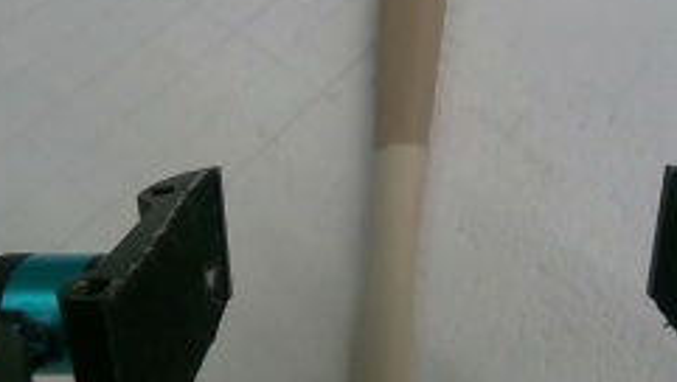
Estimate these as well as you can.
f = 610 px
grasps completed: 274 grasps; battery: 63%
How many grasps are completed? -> 274 grasps
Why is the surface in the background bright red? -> It isn't red; the surface is whitish-grey.
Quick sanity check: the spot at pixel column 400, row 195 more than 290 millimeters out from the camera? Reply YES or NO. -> NO.
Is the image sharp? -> No, it looks somewhat soft and blurry.
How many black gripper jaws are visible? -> Two
